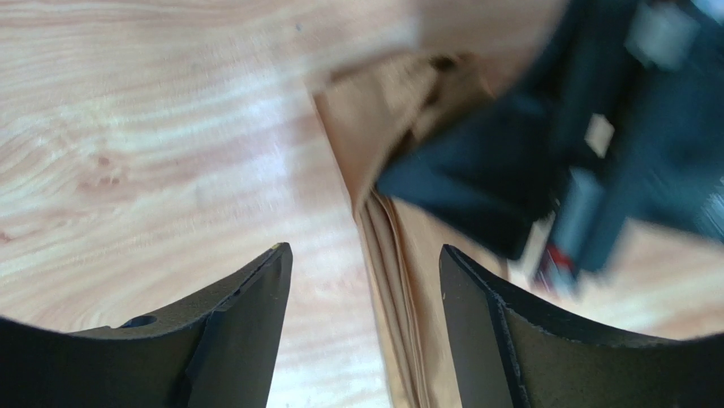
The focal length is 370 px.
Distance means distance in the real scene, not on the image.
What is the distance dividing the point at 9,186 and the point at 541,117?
0.259m

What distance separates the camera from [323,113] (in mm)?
184

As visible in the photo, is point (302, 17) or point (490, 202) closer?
point (490, 202)

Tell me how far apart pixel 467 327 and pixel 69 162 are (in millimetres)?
212

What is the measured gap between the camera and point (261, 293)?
106mm

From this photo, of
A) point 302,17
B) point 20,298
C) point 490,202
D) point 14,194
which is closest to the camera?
point 490,202

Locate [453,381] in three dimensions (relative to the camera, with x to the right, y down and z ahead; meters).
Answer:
(0.062, 0.125, 0.263)

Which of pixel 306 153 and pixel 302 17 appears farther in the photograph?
pixel 306 153

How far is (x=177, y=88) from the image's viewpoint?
17.9cm

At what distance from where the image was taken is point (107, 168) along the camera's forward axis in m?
0.193

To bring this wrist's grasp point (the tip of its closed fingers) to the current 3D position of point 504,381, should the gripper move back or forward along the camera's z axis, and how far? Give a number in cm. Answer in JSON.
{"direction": "back", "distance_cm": 6.9}

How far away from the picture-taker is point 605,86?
0.099m

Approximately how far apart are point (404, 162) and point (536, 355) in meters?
0.114

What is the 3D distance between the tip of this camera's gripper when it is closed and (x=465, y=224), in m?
0.048

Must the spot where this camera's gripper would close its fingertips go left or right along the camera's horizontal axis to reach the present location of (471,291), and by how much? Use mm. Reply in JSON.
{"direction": "right", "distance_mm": 31}

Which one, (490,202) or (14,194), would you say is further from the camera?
(14,194)

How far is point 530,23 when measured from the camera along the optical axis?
0.578 ft

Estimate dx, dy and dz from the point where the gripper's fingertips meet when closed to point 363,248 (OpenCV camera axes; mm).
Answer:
(-1, 5, 70)

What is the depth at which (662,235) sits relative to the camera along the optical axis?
22.7 cm

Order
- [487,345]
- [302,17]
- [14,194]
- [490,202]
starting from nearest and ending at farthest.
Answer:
[487,345] < [490,202] < [302,17] < [14,194]

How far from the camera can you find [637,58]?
9.0 centimetres

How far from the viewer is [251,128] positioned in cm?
18.9

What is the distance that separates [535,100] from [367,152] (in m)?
0.086

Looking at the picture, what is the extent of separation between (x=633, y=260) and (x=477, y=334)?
0.635ft

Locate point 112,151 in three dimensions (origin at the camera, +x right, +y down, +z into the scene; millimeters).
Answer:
(-133, -29, 190)

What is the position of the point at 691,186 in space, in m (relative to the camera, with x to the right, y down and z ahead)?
(0.087, -0.006, 0.097)

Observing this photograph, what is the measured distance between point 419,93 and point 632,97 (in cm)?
9.4
